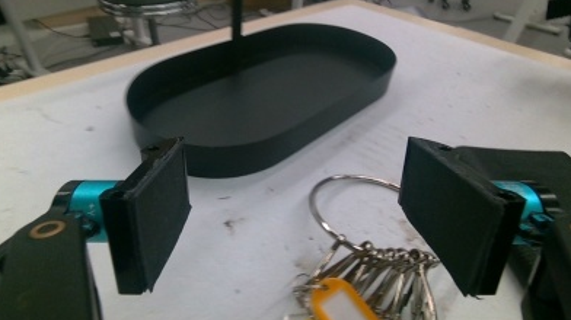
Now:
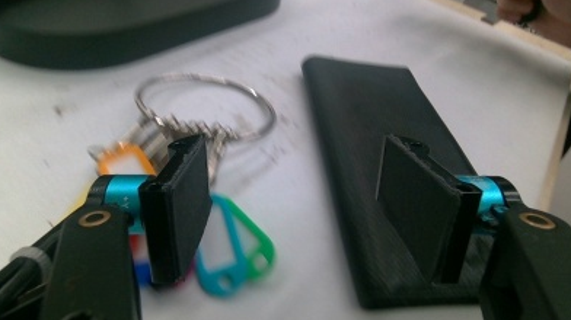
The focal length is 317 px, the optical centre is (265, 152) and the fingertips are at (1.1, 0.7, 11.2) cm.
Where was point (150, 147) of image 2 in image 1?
[355, 279]
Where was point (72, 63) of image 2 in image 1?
[229, 171]
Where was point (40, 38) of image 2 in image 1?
[207, 152]
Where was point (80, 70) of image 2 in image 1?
[235, 177]
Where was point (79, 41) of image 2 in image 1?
[241, 152]
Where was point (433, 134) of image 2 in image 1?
out of view
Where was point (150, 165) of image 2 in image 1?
[365, 304]
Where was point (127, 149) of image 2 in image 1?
[334, 284]
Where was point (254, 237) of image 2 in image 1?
out of view
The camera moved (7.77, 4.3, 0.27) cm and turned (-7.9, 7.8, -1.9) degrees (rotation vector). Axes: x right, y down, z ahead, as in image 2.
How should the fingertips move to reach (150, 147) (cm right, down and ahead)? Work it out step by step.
In image 1: (355, 279)
Lens distortion: small
With the camera's turn undone = (355, 279) rotated by (7.9, -7.8, 1.9) degrees = (304, 230)
Shift in x = 304 - 150 = 154 px
Pixels from centre = 304 - 265 = 39 px
Depth = (focal length * move right - pixels from centre * move ahead) / shift = (317 * 7.77 - 39 * 0.27) / 154 = (2463.09 - 10.53) / 154 = 2452.56 / 154 = 15.9 cm
Right of the camera = (x - centre x) * depth / focal length = (150 - 265) * 15.9 / 317 = -5.8 cm
Down from the camera = (y - centre y) * depth / focal length = (147 - 152) * 15.9 / 317 = -0.3 cm
From the fingertips = (right, down, depth) - fingertips = (-5.8, -0.3, 15.9) - (1.1, 0.7, 11.2) = (-6.9, -1.0, 4.7) cm
Between the fingers? no
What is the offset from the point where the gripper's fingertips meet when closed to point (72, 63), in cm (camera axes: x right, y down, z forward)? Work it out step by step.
In image 1: (229, 171)
Lens distortion: small
With the camera's turn undone = (229, 171) rotated by (7.9, -7.8, 1.9) degrees = (184, 125)
Shift in x = 184 - 72 = 112 px
Pixels from centre = 184 - 265 = -81 px
Depth = (focal length * move right - pixels from centre * move ahead) / shift = (317 * 7.77 - (-81) * 0.27) / 112 = (2463.09 - (-21.87)) / 112 = 2484.96 / 112 = 22.2 cm
Right of the camera ~ -13.7 cm
Down from the camera ~ -6.3 cm
From the fingertips = (right, down, depth) - fingertips = (-13.7, -6.3, 22.2) - (1.1, 0.7, 11.2) = (-14.8, -7.0, 11.0) cm
Between the fingers? no
